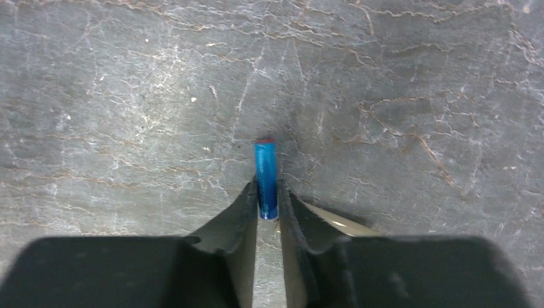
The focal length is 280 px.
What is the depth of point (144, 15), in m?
0.126
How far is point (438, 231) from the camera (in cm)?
16.7
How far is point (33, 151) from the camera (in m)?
0.143
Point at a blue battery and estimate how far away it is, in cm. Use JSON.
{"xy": [265, 145], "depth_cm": 13.6}
